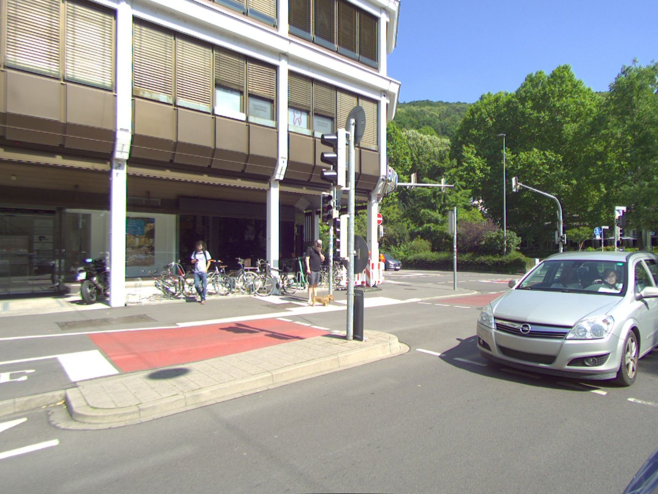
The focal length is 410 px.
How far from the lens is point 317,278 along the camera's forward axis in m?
12.1

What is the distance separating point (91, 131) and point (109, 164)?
3.04ft

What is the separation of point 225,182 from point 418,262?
92.2 feet

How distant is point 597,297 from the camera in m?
4.77

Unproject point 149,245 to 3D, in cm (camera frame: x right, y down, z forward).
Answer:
(-634, -6, 1472)

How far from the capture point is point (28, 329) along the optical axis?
7.91 metres

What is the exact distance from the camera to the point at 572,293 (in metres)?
5.02

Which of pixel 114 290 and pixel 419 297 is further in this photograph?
pixel 419 297

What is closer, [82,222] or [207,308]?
[207,308]

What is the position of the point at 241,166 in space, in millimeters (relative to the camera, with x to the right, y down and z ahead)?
(-2707, -2388, 12754)

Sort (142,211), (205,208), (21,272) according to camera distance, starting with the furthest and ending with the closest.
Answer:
(21,272)
(205,208)
(142,211)

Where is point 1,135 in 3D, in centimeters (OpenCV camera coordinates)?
(-723, -237, 933)

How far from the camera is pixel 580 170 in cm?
6503

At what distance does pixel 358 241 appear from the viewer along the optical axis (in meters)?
6.40

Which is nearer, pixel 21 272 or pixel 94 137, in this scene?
pixel 94 137

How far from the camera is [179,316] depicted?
31.1ft

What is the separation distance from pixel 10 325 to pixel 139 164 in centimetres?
499

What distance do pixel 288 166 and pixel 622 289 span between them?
1049cm

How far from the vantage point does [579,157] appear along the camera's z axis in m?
70.8

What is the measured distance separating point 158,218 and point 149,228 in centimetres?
47

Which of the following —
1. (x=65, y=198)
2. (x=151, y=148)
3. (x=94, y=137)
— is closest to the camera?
(x=94, y=137)

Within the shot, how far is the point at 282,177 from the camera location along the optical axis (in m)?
13.6

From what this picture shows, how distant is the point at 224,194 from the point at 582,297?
12926mm
